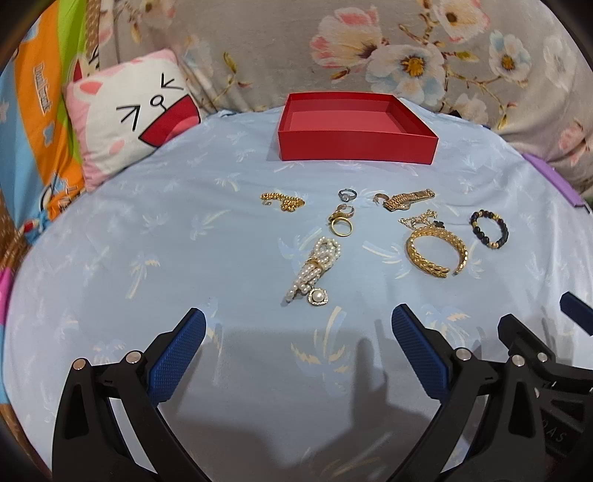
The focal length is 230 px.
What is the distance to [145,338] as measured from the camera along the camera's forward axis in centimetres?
13.4

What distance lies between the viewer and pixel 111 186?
13.49 inches

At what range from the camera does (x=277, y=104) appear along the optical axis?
560 millimetres

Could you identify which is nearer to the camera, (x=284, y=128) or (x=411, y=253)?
(x=411, y=253)

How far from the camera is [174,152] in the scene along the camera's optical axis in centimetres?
41.9

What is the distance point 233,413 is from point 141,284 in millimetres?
139

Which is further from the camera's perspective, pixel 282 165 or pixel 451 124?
pixel 451 124

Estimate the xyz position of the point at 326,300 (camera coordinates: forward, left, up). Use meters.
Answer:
(0.153, -0.020, -0.041)

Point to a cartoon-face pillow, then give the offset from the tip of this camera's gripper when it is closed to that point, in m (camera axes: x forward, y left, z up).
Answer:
(129, 115), offset (0.223, 0.378, 0.319)

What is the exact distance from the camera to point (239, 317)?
0.487ft

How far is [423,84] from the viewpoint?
0.431 metres

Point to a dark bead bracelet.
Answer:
[489,228]

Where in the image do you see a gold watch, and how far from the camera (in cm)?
(407, 198), 23.1 cm

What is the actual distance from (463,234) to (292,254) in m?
0.176

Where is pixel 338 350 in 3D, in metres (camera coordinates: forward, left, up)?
(0.127, -0.026, -0.067)

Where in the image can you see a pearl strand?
(315,268)

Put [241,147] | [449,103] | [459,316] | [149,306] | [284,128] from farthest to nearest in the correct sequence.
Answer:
1. [449,103]
2. [241,147]
3. [284,128]
4. [149,306]
5. [459,316]

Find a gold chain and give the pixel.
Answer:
(283, 201)

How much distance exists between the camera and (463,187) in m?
0.256

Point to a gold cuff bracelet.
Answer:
(437,250)

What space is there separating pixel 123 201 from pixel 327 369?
1.197 ft

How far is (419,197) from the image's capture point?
23.5 centimetres

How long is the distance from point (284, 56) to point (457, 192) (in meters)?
0.511
